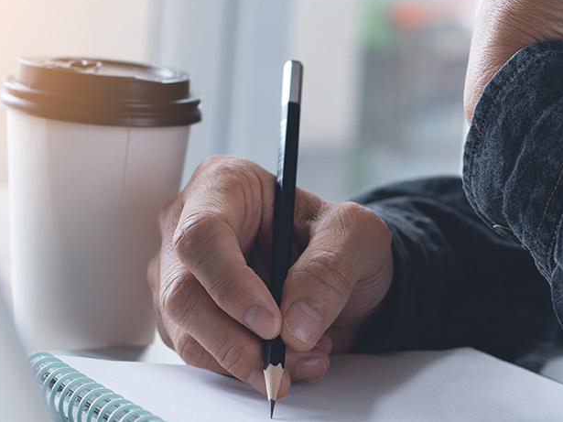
[request] narrower than 3.3 cm, the white paper cup at (91, 193)? Reply YES or NO.
[reply] NO
[request] What's the biggest dimension of the white paper cup at (91, 193) (centimeters)?
[reply] 13.3
[request] Tell me how far into the scene the white paper cup at (91, 193) sits, measured from the camera. In centimeters, please.
[reply] 52.2
[request] what is distance of the cup lid at (102, 91) to the camera
In centimeters, please.
[reply] 50.8
[request] How much is the distance from the white paper cup at (91, 193) to the cup lid at (102, 91) (centimeters)?
[reply] 4.8
